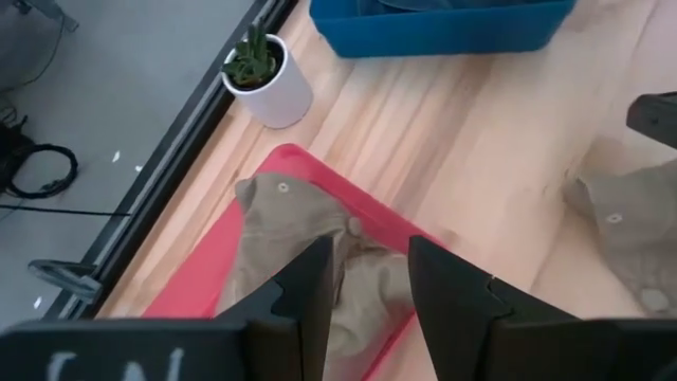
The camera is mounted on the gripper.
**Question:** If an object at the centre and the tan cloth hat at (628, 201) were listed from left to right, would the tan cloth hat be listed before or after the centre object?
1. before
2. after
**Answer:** 2

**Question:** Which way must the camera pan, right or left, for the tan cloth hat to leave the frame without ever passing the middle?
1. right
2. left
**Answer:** 2

